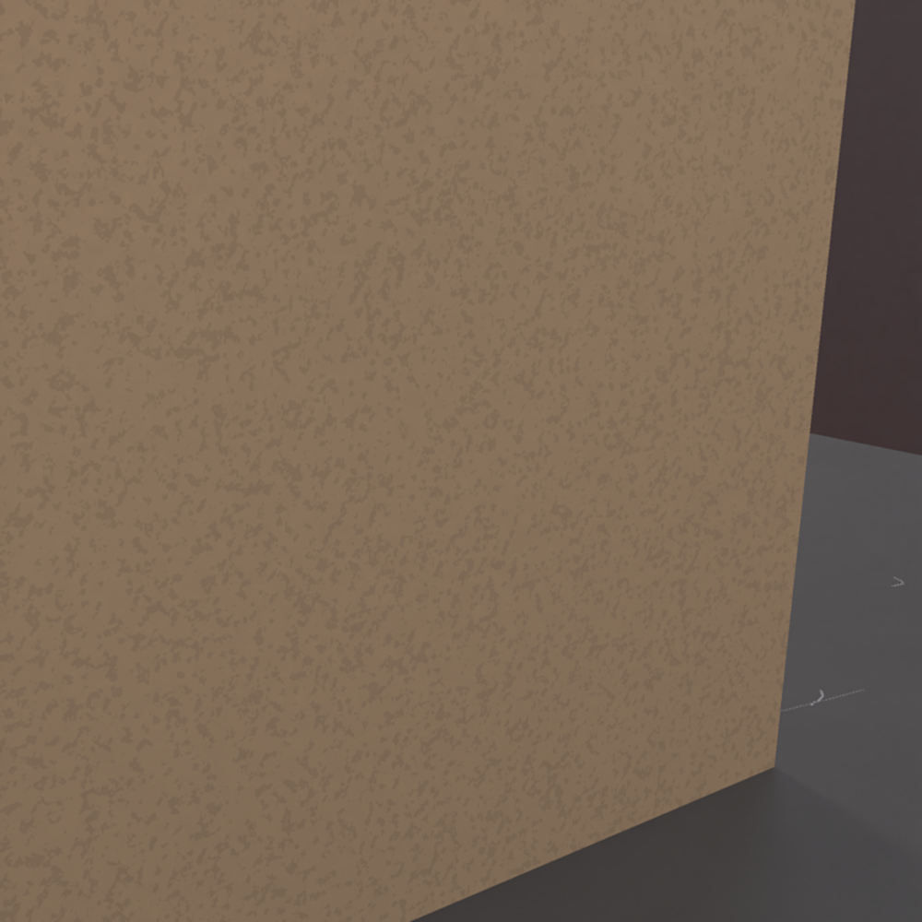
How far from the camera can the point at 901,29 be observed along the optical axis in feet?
7.993

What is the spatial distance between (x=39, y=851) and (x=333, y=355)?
7.6 centimetres

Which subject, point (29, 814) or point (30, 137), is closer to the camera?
point (30, 137)

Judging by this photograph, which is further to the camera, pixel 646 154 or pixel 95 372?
pixel 646 154

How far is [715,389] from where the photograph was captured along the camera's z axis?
0.337m

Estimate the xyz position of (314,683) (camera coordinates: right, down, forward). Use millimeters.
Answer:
(-21, 32, 294)

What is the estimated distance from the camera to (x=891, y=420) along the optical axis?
8.426 feet

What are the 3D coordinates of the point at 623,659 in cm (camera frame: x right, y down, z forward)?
(2.7, 3.3, 34.0)

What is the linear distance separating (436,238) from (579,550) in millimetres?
63

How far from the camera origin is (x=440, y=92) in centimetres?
28.0

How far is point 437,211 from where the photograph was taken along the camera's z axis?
11.24 inches

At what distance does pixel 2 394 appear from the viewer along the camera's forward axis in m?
0.247

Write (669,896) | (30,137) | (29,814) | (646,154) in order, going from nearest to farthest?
(30,137) < (29,814) < (646,154) < (669,896)

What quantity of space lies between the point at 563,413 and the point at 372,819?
6.7cm

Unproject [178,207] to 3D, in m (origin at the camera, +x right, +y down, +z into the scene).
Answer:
(-0.035, -0.031, 0.256)

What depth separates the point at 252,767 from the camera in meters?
0.290

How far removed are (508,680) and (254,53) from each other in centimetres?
11.2

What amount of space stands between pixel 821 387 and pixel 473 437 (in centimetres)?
234.6

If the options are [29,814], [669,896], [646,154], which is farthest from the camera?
[669,896]

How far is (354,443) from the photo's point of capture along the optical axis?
0.941 ft

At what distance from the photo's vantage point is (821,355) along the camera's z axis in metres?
2.591

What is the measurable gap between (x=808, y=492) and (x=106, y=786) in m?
0.287
